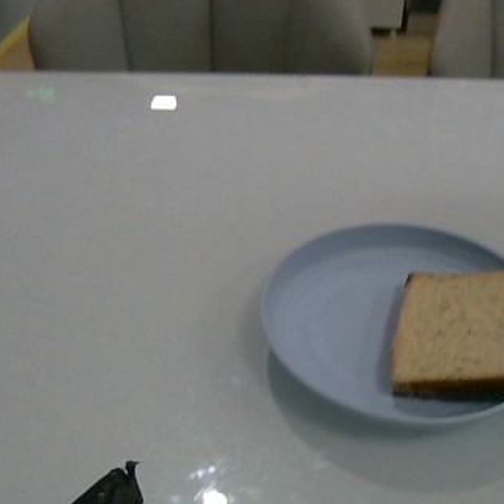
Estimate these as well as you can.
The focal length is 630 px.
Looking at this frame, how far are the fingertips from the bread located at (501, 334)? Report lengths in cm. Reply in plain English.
Straight-line range from the fingertips to the bread located at (501, 334): 31.1 cm.
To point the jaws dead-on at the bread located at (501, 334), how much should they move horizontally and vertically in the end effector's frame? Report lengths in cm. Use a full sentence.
In the gripper's own frame, pointing the fingers straight at the bread located at (501, 334) calls for a shift of 10.5 cm to the right and 13.3 cm down.
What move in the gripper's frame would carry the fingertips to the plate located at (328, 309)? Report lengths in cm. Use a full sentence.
In the end effector's own frame, reaching the plate located at (328, 309) takes a move of 0.3 cm to the left, 15.0 cm down and 32.6 cm forward.
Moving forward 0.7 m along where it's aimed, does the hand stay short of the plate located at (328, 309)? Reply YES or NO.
NO
